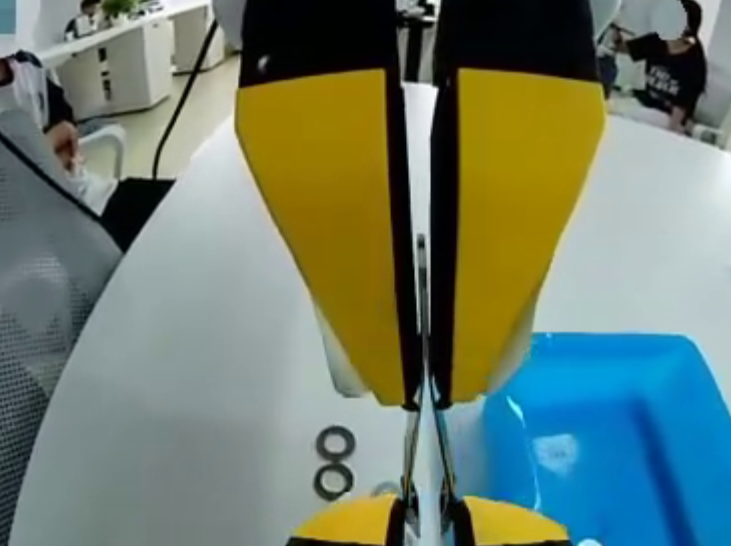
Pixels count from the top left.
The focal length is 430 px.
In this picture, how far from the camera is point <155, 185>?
Roughly 813 millimetres.
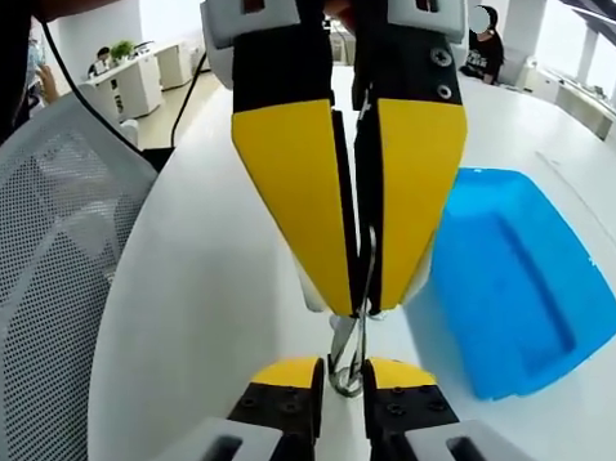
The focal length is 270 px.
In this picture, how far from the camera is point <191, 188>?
Roughly 271 millimetres.
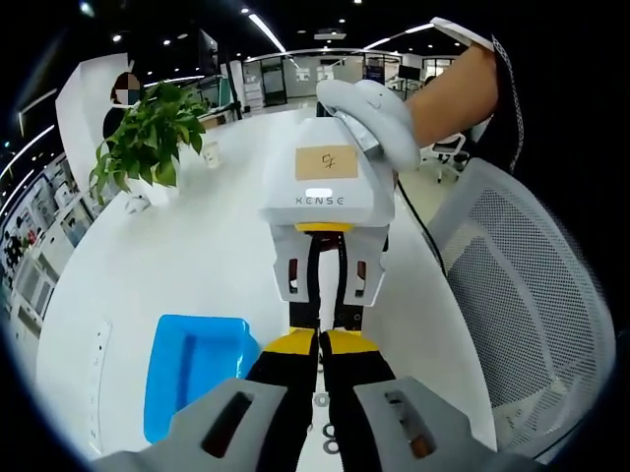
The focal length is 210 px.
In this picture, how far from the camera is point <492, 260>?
Roughly 218 millimetres.
